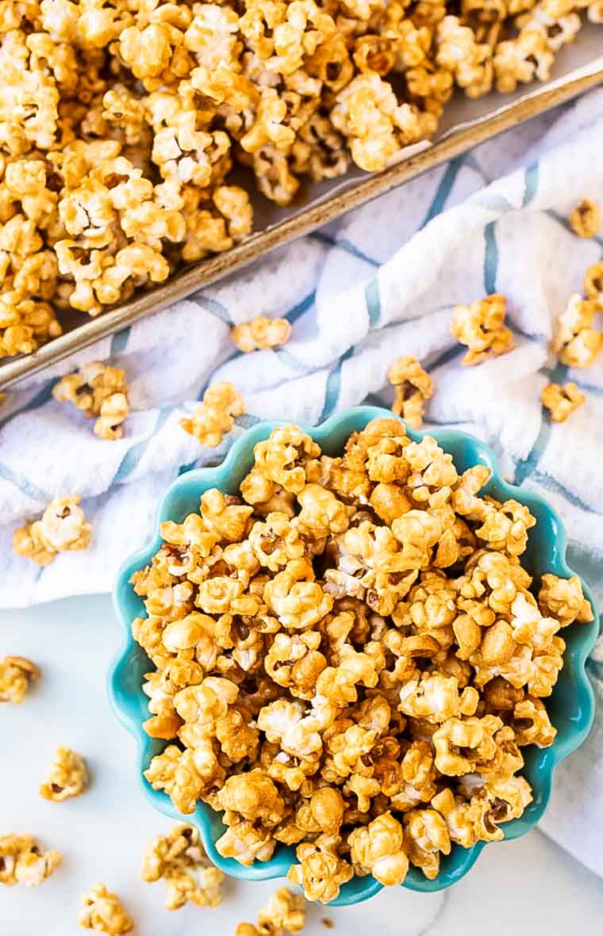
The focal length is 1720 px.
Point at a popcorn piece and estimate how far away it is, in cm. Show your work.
Position in the image: (374, 120)
Edge pixels: (354, 78), (389, 158)
Span in pixels = sqrt((389 - 354)^2 + (158 - 78)^2) = 87 px
Actual span: about 3.0 cm
Distance from the camera = focal length * actual span / span in pixels = 1720 * 3.0 / 87 = 59.3 cm
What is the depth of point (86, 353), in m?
0.605
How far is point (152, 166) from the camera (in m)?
0.589
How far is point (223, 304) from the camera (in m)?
0.612
